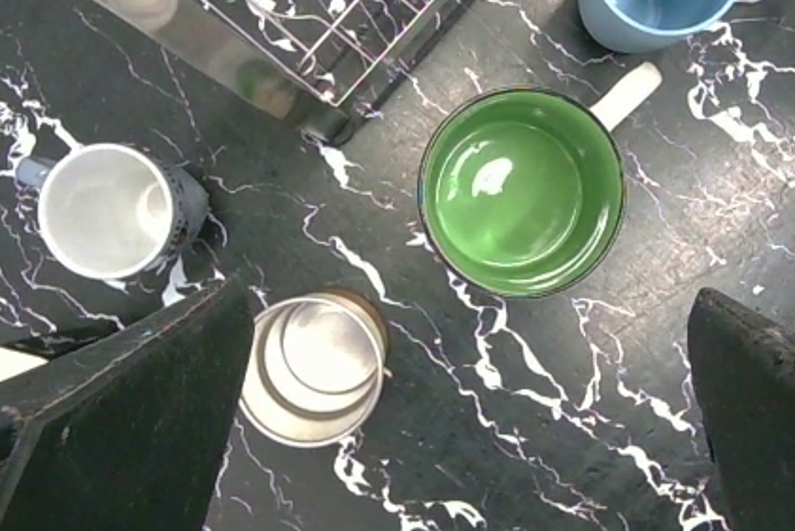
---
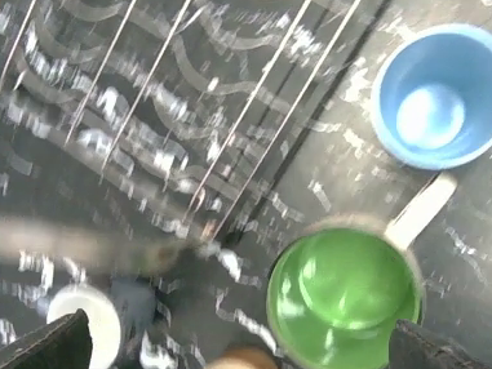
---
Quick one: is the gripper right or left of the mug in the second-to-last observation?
right

